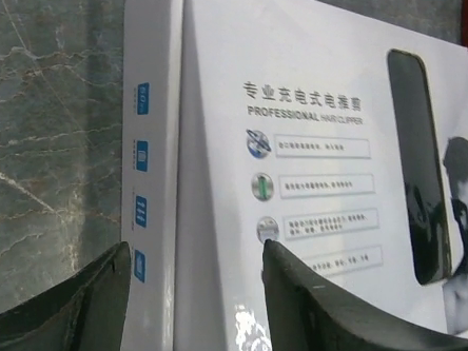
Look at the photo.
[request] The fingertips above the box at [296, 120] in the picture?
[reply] No.
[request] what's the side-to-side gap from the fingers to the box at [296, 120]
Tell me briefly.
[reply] Just about 5.0 cm right.
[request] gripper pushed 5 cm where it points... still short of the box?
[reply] Yes
